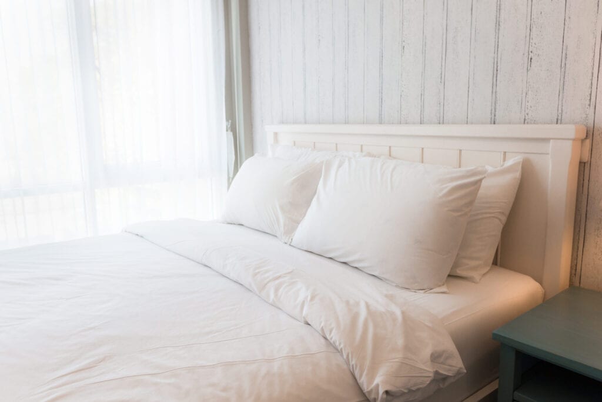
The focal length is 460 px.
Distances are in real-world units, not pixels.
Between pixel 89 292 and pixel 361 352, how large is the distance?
0.88m

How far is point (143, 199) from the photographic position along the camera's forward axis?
2.87 metres

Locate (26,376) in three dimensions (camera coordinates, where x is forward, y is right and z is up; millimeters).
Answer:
(985, -586, -373)

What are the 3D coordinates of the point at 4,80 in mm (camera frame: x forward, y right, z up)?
(2320, -1486, 605)

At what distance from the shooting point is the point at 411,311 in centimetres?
125

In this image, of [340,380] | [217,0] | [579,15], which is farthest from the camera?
[217,0]

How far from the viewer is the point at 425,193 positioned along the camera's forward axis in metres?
1.49

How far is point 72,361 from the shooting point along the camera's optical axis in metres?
1.05

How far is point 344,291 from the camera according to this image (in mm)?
1324

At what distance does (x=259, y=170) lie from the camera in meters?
2.27

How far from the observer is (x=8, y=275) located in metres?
1.61

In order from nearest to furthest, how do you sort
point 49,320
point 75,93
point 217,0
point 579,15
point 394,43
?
point 49,320
point 579,15
point 394,43
point 75,93
point 217,0

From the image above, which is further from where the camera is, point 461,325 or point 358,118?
point 358,118

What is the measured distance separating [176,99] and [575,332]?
2.49 metres

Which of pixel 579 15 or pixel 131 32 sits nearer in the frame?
pixel 579 15

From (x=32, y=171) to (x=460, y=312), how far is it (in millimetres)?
2234

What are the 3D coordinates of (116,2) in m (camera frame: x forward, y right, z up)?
(2.64, -1.05, 1.13)

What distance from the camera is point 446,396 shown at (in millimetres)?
1316

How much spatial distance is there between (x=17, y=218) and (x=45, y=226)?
14 cm

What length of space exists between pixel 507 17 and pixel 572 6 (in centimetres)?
21

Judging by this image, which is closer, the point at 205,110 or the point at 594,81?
the point at 594,81

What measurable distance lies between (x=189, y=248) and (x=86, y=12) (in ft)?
5.27

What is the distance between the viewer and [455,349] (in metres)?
1.18
